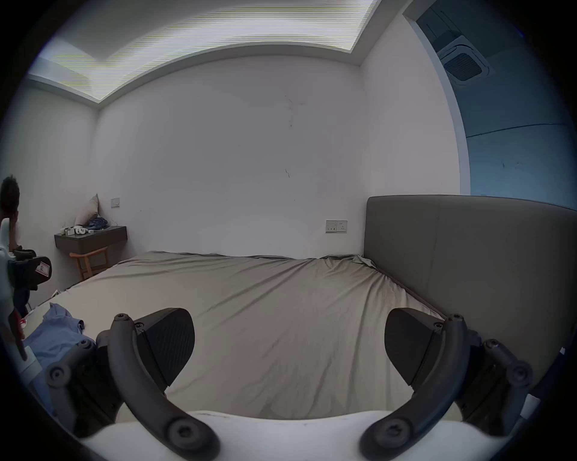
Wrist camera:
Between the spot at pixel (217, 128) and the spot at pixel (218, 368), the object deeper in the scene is the spot at pixel (217, 128).
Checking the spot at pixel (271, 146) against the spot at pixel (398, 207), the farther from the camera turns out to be the spot at pixel (271, 146).
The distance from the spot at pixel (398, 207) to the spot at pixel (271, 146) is 38.6 in.
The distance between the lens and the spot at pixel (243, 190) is 48.7 in.
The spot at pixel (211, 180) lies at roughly 47.6 in from the camera.
